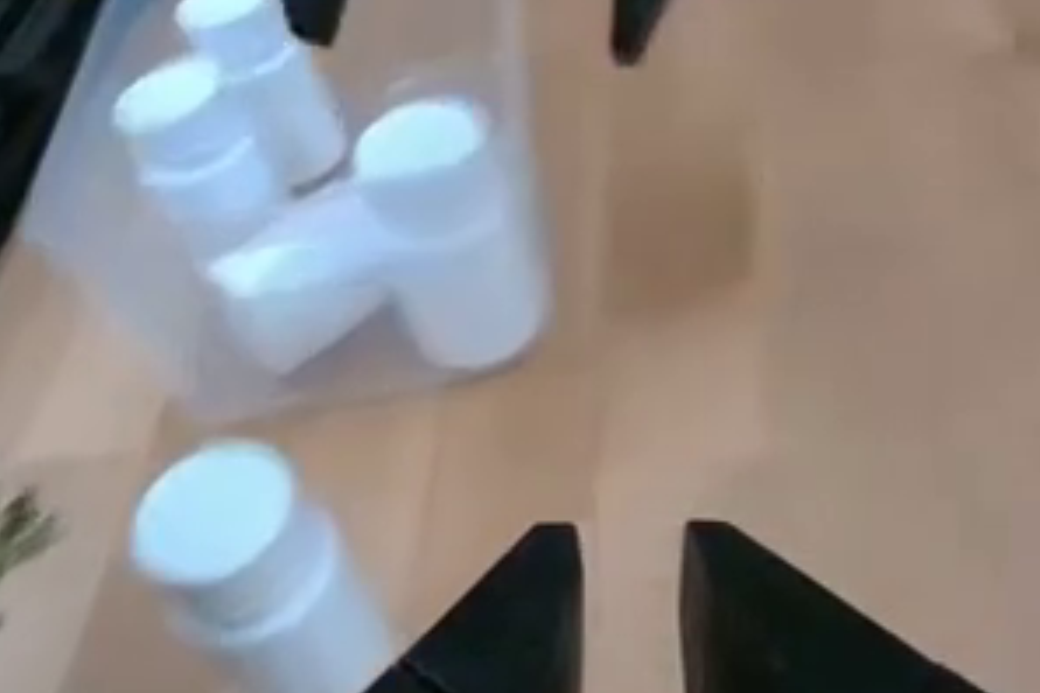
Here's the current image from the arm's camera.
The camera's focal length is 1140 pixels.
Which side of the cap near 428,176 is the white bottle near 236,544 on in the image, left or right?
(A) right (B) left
B
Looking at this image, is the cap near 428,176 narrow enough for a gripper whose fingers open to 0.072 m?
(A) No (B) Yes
B
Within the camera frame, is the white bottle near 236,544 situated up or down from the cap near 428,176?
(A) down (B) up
A
